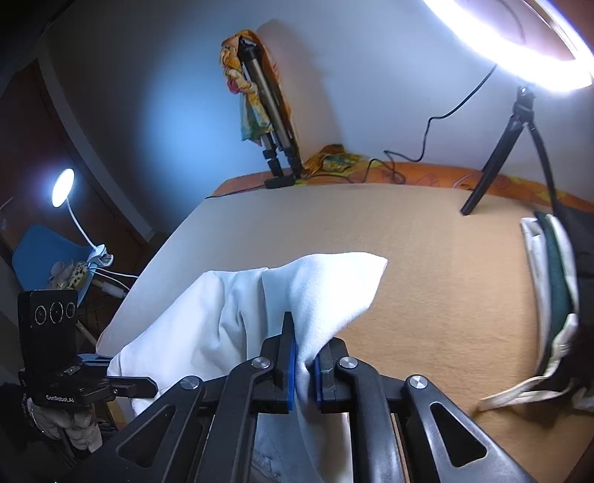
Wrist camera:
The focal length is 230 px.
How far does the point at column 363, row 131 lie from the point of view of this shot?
39.1 cm or so.

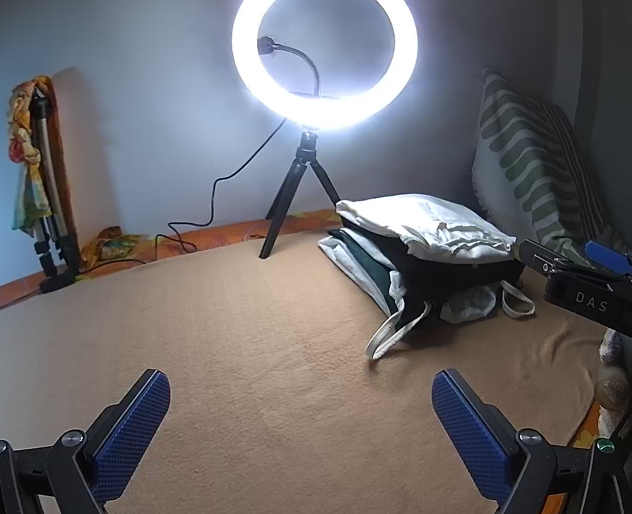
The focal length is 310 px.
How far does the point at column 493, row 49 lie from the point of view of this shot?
57.3 cm or so.

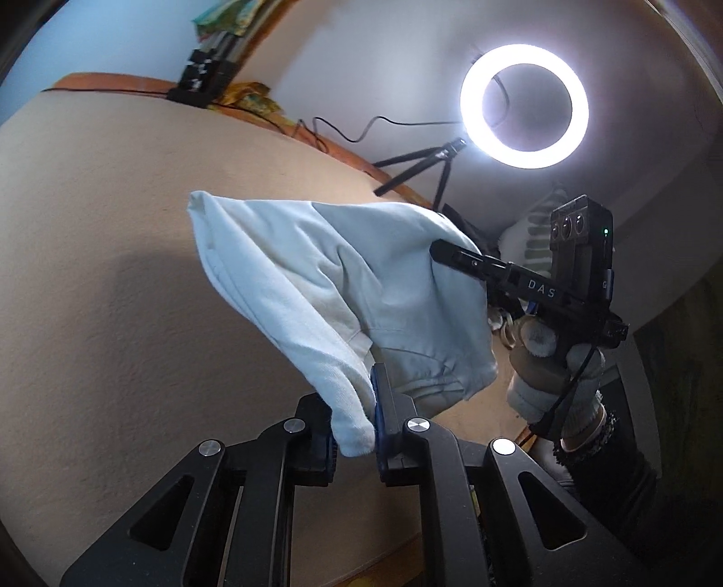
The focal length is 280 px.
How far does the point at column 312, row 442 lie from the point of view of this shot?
7.7 cm or so.

